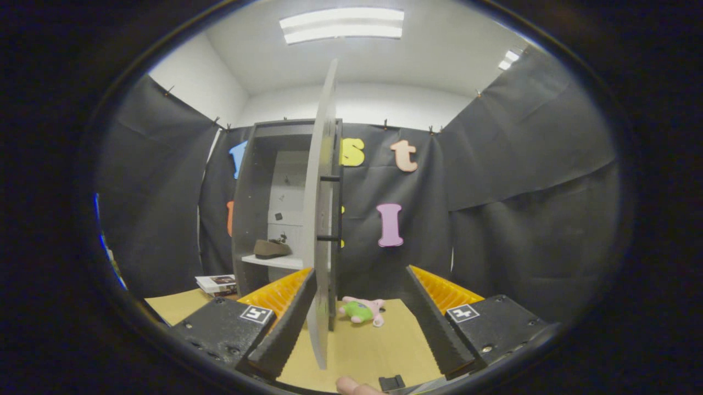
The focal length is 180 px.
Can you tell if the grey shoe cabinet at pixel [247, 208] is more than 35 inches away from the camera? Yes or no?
No.
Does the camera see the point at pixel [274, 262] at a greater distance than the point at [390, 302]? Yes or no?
No.
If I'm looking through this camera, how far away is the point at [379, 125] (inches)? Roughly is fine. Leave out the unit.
49
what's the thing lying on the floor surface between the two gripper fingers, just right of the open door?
It's a pink and green soft toy.
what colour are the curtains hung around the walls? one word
Black
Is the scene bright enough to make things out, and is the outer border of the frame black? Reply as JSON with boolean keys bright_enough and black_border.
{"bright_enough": true, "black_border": true}
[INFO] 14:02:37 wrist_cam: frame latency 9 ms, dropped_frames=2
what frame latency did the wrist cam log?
9 ms
